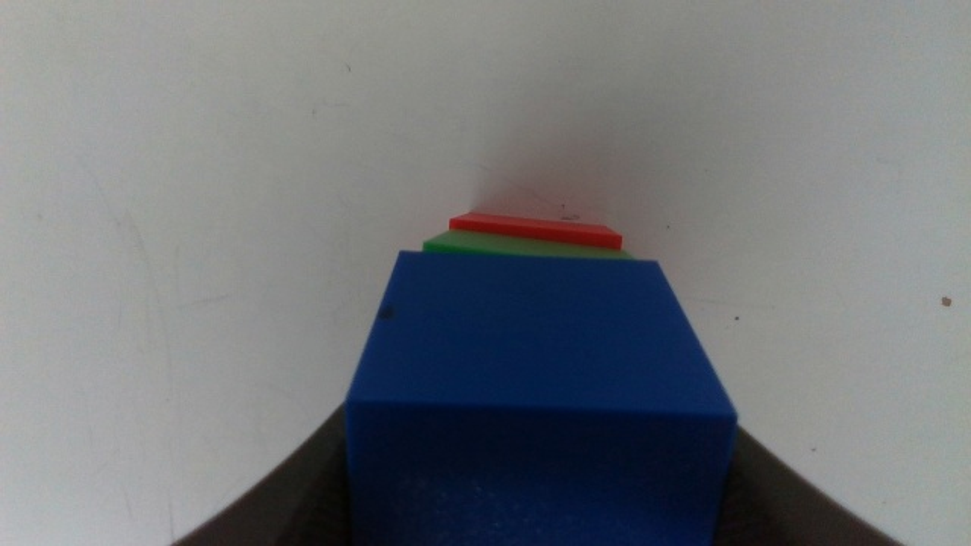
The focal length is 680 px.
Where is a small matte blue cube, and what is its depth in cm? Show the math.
Location: (540, 414)
Edge pixels: (348, 398), (727, 398)
Apparent size = 727 - 348 = 379 px
Actual size ≈ 5.3 cm
Depth = focal length × actual size / apparent size = 680 × 5.3 / 379 = 9.5 cm
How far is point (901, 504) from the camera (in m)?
0.24
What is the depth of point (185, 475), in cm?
26.1
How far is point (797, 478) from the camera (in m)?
0.09
